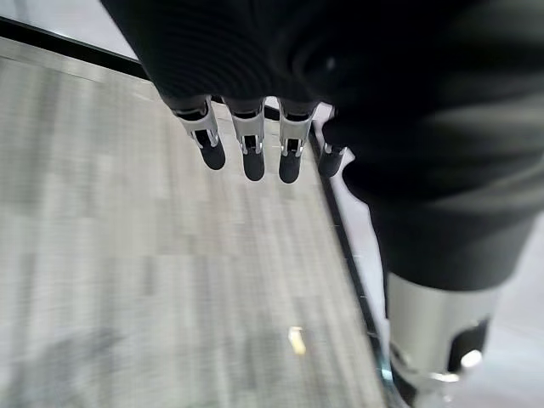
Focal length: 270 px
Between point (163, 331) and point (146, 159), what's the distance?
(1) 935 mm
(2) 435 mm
2
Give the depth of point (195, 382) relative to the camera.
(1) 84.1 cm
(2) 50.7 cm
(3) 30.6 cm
2
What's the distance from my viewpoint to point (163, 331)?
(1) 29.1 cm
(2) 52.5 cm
2
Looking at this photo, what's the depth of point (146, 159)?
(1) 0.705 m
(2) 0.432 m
1
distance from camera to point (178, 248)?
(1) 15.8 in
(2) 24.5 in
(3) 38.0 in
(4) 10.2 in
2
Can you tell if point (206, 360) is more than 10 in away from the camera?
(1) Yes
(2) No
1
